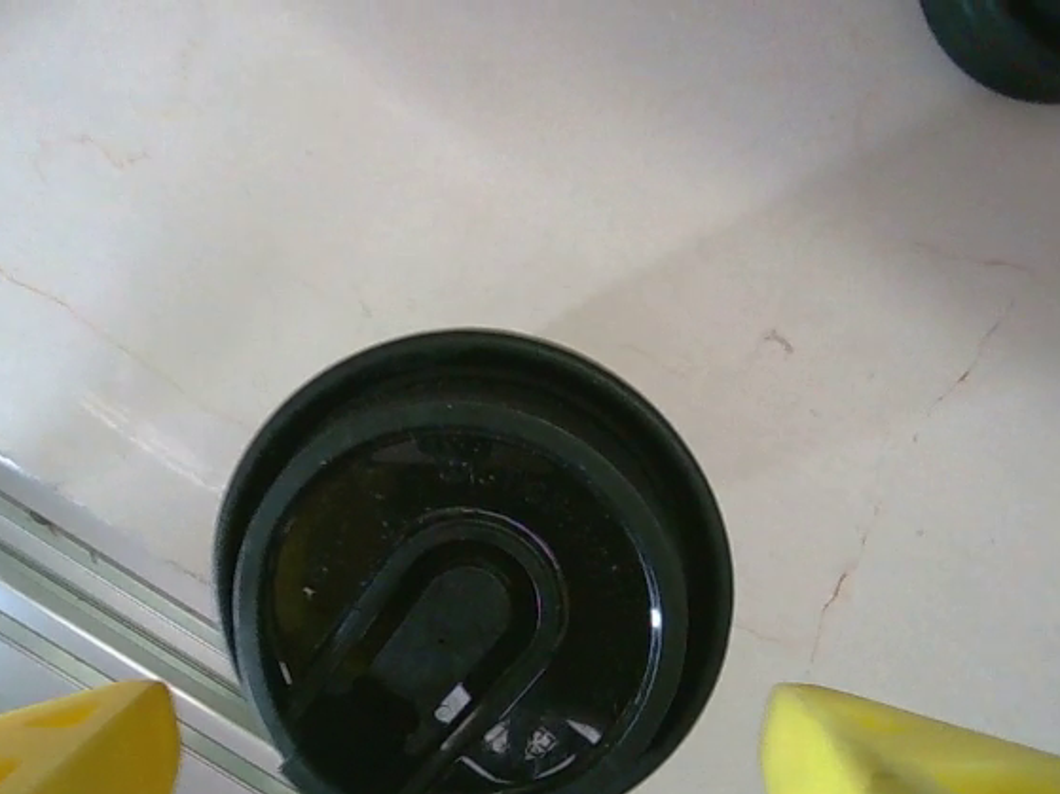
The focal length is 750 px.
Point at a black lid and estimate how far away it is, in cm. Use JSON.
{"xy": [475, 554], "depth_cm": 11.8}
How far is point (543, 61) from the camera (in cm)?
21.7
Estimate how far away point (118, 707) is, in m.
0.08
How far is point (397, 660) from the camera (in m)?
0.12
